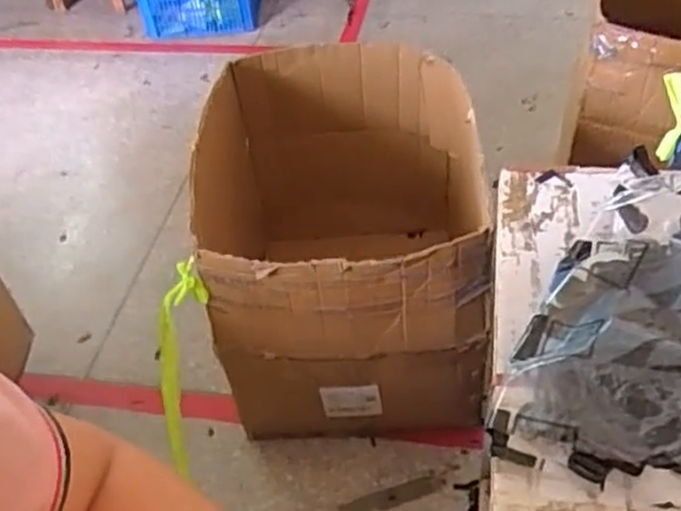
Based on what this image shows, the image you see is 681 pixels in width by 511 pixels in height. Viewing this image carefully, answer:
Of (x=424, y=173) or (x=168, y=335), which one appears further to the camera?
(x=424, y=173)

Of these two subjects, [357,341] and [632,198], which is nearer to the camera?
[632,198]

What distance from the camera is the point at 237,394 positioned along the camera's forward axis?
1271 millimetres

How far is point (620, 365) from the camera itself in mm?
490

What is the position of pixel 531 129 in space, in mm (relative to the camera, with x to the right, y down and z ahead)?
(540, -358, 1986)

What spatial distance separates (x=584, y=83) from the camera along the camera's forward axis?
127.0 cm

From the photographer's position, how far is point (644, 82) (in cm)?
120.2

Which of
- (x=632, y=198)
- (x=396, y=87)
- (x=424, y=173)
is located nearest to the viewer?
(x=632, y=198)

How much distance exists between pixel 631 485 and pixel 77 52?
2.302 metres

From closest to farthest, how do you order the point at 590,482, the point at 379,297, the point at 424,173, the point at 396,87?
the point at 590,482 → the point at 379,297 → the point at 396,87 → the point at 424,173

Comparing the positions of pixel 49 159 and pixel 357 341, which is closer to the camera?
pixel 357 341

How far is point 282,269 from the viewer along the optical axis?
0.978m

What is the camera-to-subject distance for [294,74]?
137.8cm

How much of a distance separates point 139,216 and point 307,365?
78.9cm

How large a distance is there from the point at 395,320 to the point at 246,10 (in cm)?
176.1

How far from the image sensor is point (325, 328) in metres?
1.066

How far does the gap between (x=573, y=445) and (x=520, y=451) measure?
37 mm

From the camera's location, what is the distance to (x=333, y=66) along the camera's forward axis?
4.441 feet

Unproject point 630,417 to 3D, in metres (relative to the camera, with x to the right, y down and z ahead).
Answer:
(0.201, 0.111, 0.490)

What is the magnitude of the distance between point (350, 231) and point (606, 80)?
71.2 centimetres

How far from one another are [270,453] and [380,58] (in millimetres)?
764

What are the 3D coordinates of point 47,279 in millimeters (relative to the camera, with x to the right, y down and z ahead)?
(-696, 54, 1700)

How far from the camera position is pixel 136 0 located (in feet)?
7.906
